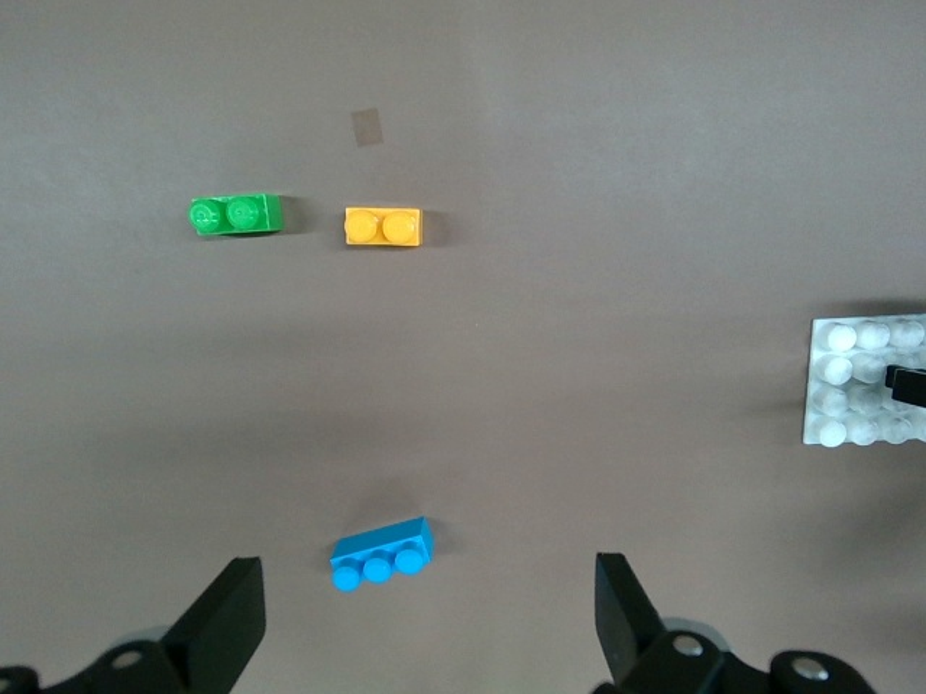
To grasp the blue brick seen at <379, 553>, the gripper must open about 5.2cm.
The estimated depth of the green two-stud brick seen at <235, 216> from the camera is 45.5cm.
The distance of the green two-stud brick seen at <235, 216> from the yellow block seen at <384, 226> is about 12.1cm.
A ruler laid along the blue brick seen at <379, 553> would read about 10.1cm.
